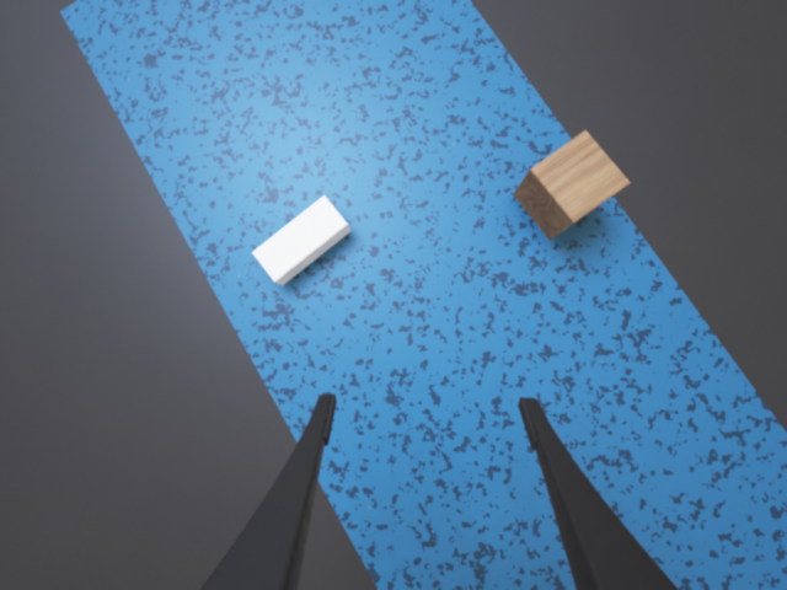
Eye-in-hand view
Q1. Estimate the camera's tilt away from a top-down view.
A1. 7°

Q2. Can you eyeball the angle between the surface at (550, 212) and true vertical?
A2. 0°

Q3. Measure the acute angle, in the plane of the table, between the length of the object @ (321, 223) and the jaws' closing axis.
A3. 39°

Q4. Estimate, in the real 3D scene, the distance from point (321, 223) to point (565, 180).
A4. 0.139m

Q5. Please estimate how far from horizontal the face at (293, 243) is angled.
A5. 0°

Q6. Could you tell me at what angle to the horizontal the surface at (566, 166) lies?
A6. 0°

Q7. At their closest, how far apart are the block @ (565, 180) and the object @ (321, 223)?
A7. 0.105m

